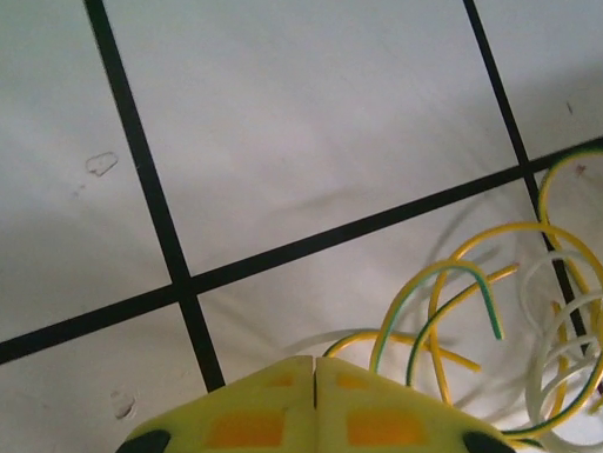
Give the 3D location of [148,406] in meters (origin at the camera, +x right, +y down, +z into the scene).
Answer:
(-0.031, 0.036, 0.094)

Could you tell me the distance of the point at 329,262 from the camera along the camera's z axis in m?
0.110

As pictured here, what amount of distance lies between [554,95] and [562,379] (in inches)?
3.26

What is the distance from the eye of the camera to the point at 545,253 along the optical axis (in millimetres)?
132

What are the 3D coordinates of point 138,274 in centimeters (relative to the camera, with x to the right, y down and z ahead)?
(-3.4, 1.0, 9.6)

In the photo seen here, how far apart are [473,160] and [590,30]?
2.71 inches

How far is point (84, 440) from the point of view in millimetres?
90

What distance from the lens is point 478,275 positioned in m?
0.122

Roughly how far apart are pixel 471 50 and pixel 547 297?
0.240 ft

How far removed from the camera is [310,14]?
0.115m

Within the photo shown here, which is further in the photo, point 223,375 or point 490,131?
point 490,131

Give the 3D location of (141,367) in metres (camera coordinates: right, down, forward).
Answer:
(-0.032, 0.028, 0.094)

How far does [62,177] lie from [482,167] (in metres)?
0.104

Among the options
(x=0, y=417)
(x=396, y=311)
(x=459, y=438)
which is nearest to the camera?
(x=459, y=438)

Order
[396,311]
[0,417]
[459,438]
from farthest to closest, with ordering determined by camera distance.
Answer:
1. [396,311]
2. [0,417]
3. [459,438]

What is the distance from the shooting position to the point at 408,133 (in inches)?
4.74

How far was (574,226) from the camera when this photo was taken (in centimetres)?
13.6

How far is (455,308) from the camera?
4.71 inches

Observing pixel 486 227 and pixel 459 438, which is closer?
pixel 459 438

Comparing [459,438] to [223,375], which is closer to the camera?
[459,438]

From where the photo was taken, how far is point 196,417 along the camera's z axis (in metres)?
0.070

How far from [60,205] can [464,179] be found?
3.86 inches
